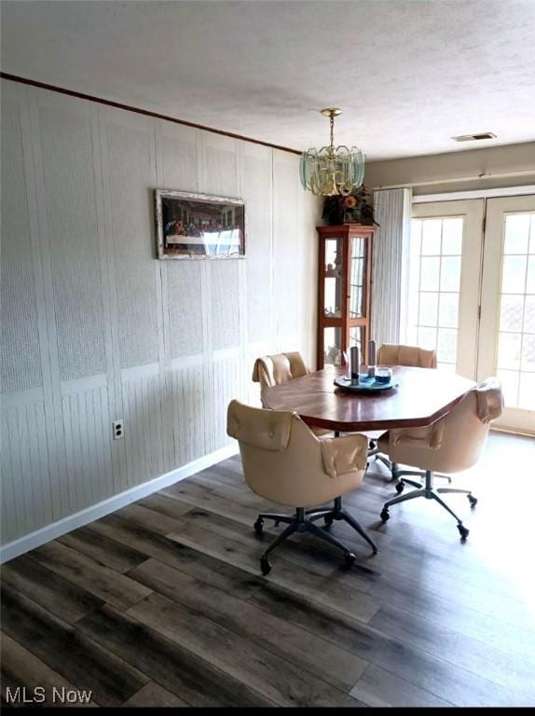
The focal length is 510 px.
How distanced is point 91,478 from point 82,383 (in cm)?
61

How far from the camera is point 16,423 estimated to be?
2742mm

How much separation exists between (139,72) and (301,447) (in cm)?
200

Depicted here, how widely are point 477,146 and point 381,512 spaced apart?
3.24 meters

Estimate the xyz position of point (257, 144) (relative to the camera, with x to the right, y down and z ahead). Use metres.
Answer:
(-0.08, -1.74, 4.19)

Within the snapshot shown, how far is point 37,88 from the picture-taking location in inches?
105

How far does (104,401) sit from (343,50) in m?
2.31

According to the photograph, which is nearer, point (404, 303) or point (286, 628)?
point (286, 628)

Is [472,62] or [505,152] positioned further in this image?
[505,152]

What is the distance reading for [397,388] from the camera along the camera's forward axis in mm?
3215

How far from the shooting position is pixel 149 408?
3518mm

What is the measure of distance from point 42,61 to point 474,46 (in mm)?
1952

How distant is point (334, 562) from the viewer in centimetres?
274

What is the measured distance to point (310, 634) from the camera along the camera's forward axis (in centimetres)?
220

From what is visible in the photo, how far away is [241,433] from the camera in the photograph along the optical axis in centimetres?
254

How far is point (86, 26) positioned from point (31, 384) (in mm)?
1730

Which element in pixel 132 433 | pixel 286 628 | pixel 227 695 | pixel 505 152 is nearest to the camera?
pixel 227 695

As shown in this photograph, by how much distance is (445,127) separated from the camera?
12.2ft

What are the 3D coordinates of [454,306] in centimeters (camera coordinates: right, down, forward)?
(179, -49, 491)

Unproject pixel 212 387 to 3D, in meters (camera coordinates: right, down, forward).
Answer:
(-0.43, 0.23, 4.04)

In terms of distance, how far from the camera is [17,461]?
2766 mm

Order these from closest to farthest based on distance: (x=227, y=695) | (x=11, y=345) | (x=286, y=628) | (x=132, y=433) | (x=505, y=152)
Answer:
(x=227, y=695)
(x=286, y=628)
(x=11, y=345)
(x=132, y=433)
(x=505, y=152)

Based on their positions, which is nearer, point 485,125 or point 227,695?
point 227,695
